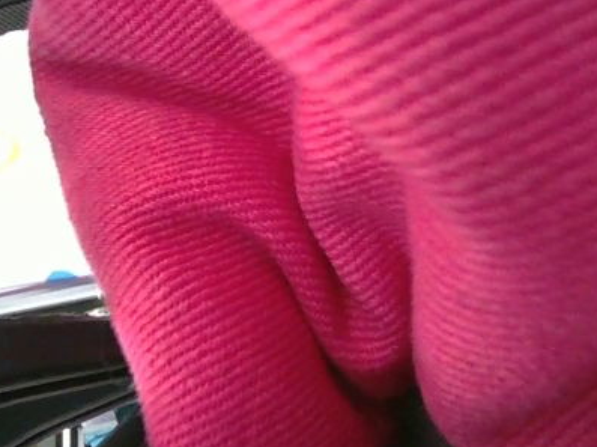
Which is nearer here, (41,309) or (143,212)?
(143,212)

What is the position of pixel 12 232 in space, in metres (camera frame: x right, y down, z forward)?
(-0.394, 0.012, 0.803)

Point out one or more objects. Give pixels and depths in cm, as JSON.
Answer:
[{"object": "pants", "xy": [399, 113], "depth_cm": 5.1}]

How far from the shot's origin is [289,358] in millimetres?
76

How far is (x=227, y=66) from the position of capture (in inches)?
3.00

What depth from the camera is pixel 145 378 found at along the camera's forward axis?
73mm

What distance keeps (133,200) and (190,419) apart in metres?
0.03

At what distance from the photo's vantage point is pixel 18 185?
75.5cm

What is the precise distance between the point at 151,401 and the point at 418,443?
0.04 metres

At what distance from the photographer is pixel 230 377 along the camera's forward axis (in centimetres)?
7.2

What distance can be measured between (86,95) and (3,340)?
1.33 inches

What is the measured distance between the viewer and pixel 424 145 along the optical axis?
0.172 feet

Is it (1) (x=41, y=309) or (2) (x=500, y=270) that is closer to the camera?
(2) (x=500, y=270)

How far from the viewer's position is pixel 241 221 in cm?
7.7

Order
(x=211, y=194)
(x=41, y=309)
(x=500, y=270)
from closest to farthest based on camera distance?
1. (x=500, y=270)
2. (x=211, y=194)
3. (x=41, y=309)

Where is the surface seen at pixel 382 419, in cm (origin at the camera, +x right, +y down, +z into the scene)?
(1.2, 2.7, 8.4)

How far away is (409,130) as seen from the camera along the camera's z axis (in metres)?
0.05
